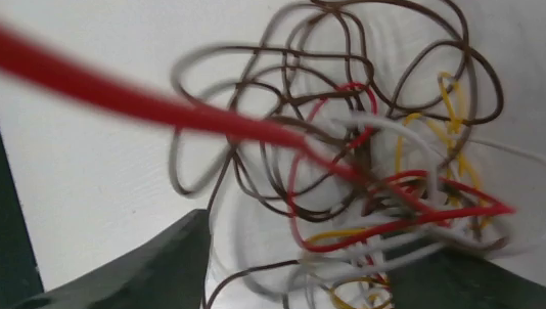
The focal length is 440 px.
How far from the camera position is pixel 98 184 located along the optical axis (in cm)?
23.4

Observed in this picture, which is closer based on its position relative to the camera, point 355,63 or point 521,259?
point 521,259

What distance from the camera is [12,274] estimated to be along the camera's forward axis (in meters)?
0.270

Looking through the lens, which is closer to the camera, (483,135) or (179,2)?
(483,135)

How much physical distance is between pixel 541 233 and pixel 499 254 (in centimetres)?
1.5

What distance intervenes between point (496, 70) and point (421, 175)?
44mm

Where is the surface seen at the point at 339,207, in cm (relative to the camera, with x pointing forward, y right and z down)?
(17.2, 2.6, 2.1)

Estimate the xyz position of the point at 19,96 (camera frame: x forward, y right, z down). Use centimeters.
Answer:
(26.2, -14.4, -3.3)

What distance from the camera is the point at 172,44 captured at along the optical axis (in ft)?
0.685

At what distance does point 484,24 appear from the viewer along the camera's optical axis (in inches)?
5.77

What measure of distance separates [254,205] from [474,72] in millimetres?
102

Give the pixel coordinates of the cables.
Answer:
(357,176)

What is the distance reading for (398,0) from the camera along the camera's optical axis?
160mm

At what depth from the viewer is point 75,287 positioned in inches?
3.43

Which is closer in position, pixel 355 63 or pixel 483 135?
pixel 483 135

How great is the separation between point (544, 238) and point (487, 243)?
0.018 m

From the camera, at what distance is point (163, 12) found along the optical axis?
21.1cm

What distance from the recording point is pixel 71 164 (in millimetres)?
243
